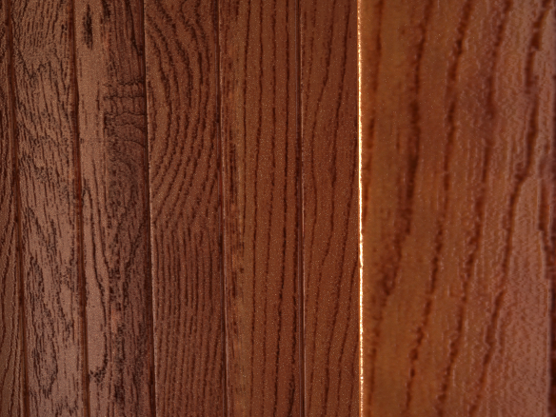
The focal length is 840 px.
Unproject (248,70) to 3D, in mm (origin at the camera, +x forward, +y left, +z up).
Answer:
(1118, 38, 178)

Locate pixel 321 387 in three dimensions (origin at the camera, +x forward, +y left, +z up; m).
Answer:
(1.08, -0.06, -0.23)

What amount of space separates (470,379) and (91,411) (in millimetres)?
972

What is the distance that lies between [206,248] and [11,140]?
369 millimetres

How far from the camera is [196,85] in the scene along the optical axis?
1.16 meters

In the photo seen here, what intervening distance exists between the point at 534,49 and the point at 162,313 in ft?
2.94

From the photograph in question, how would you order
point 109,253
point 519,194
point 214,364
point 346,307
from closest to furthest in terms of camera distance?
point 519,194, point 346,307, point 214,364, point 109,253

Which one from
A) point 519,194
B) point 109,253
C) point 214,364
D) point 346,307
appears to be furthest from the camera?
point 109,253

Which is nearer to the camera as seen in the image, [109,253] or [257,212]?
[257,212]

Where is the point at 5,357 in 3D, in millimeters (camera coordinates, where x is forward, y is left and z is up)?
(1336, 421, -232)

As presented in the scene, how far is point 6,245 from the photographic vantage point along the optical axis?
1.33 metres

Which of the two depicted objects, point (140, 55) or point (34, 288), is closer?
point (140, 55)

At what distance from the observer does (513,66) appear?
0.38 metres

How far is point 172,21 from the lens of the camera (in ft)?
3.83

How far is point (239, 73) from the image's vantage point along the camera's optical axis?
112cm

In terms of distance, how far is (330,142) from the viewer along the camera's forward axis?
42.0 inches

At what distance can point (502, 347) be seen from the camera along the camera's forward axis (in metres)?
0.38

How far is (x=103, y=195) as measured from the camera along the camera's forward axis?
4.05 feet

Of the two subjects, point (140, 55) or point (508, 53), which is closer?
point (508, 53)

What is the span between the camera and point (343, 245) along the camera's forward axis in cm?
106

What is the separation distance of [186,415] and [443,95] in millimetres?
889

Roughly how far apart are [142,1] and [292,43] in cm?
24

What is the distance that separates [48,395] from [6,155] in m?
0.37
